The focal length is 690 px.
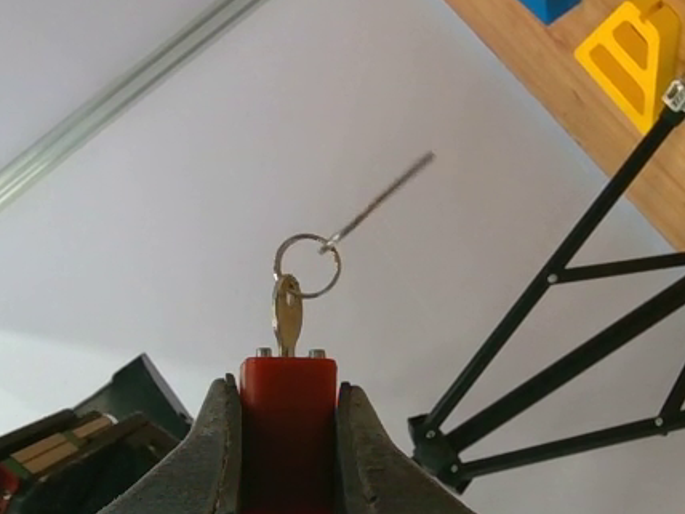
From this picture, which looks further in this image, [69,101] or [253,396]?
[69,101]

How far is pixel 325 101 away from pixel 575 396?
464 millimetres

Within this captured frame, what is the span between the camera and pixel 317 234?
84.1 centimetres

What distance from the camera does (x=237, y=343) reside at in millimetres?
832

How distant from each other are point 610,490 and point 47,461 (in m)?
0.647

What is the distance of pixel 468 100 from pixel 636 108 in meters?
0.302

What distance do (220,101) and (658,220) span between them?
55.8 cm

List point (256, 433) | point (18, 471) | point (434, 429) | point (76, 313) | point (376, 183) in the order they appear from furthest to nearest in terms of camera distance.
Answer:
point (76, 313)
point (376, 183)
point (434, 429)
point (18, 471)
point (256, 433)

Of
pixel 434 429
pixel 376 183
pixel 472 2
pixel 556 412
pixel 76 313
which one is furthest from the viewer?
pixel 76 313

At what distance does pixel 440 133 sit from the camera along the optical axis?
840 mm

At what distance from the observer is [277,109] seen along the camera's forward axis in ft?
2.987

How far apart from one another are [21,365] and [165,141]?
36.2 cm

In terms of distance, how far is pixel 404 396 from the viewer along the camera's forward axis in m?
0.763

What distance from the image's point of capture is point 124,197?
93.7 centimetres

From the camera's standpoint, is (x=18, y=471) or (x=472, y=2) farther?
(x=472, y=2)

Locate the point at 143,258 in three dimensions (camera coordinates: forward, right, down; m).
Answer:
(0.902, -0.263, 0.003)

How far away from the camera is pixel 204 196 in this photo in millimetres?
904

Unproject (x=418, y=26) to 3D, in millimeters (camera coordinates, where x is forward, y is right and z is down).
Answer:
(889, 93, -285)

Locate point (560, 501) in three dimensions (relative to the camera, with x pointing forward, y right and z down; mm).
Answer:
(689, 219, 246)

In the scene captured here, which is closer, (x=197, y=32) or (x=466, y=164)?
(x=466, y=164)

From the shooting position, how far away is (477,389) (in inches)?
29.34

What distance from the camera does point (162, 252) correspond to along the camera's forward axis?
896 mm

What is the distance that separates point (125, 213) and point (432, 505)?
90.3 cm
